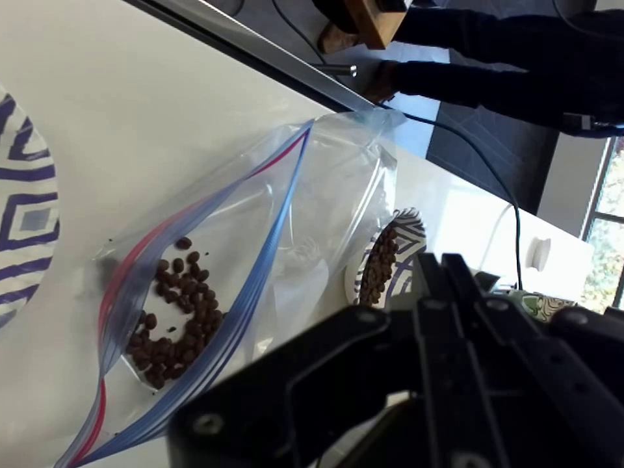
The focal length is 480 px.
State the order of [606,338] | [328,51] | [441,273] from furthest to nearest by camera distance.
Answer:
[328,51] → [441,273] → [606,338]

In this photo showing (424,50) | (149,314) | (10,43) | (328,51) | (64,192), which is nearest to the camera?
(10,43)

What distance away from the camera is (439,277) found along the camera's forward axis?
0.145 metres

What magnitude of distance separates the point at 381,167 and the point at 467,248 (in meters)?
0.460

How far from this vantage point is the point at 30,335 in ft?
0.900

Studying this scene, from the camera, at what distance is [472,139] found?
9.057ft

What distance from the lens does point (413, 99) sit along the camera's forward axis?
2.030m

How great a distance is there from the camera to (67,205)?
272mm

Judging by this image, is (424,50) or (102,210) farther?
(424,50)

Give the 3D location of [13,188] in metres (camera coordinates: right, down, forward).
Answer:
(-0.134, -0.021, 0.227)

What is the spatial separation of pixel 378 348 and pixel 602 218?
4287 millimetres

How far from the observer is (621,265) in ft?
11.760

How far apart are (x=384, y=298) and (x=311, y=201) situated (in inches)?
8.12

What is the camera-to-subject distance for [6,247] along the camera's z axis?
233mm

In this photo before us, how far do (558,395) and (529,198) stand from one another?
4.164 meters

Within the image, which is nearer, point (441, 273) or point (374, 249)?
point (441, 273)

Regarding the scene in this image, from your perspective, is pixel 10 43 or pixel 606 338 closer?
pixel 606 338

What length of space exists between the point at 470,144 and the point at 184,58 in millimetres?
2587

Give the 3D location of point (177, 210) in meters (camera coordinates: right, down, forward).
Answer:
(-0.089, -0.015, 0.324)

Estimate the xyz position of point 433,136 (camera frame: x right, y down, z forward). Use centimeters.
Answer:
(61.1, -49.3, 236.0)

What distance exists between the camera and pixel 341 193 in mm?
360

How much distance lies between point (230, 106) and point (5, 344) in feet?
0.637

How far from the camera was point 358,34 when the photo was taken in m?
0.628
